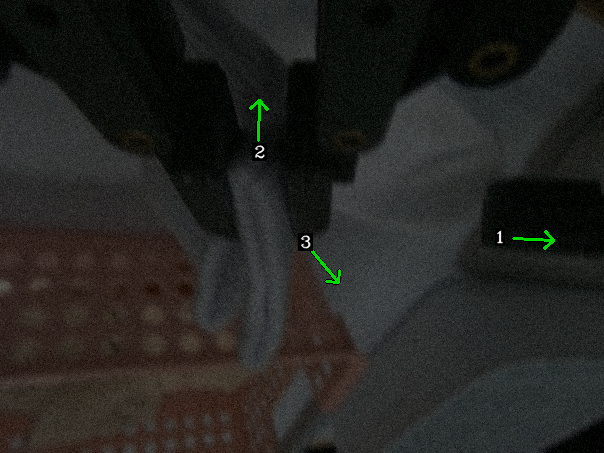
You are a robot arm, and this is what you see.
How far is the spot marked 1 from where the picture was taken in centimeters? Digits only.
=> 16.2
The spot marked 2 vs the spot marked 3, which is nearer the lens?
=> spot marked 2
